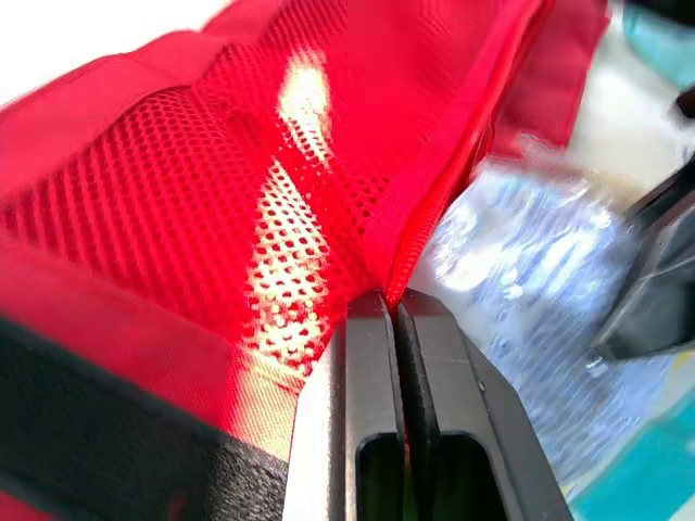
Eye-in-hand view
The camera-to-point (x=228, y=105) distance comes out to 15 centimeters.
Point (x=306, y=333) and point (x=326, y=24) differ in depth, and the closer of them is point (x=306, y=333).
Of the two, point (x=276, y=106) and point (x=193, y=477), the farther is point (x=276, y=106).
